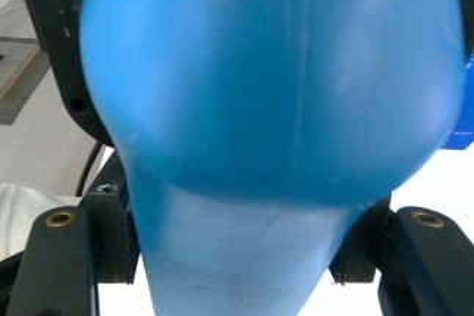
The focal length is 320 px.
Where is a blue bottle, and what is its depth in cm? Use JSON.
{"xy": [275, 75], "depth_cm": 4.0}
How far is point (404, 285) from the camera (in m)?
0.07
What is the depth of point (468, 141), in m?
0.33
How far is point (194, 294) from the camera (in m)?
0.08
